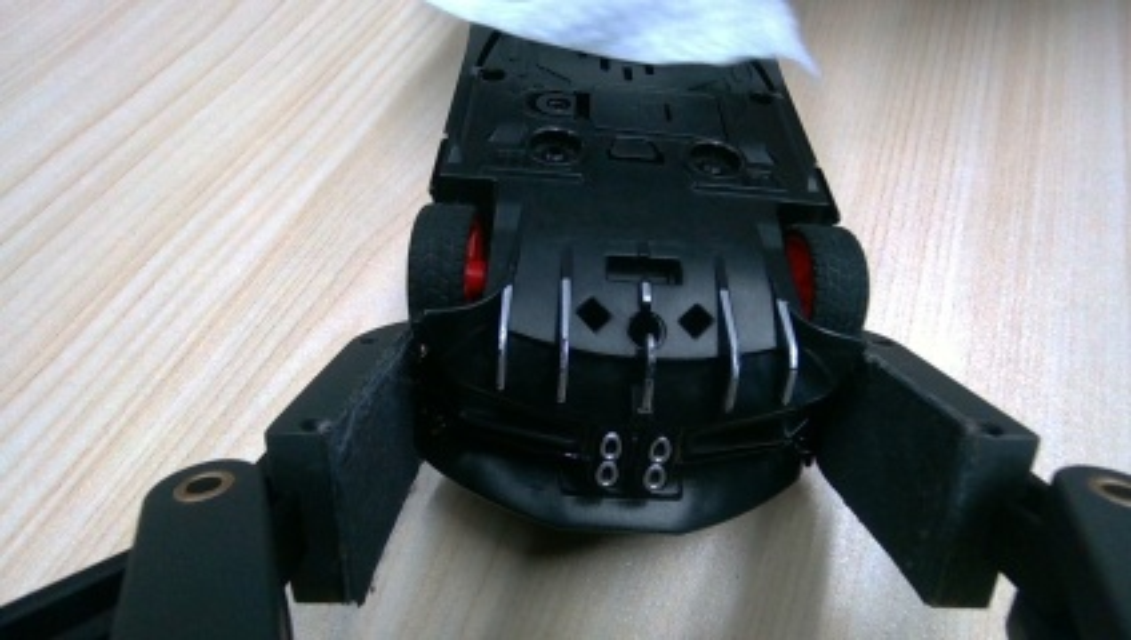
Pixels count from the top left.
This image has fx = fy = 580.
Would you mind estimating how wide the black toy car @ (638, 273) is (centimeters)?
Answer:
6.5 centimeters.
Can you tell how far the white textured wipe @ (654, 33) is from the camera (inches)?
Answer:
4.6 inches.
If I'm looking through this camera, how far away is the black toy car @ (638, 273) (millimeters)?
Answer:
80 millimeters.
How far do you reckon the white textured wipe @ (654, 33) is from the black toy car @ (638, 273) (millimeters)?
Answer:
63 millimeters.
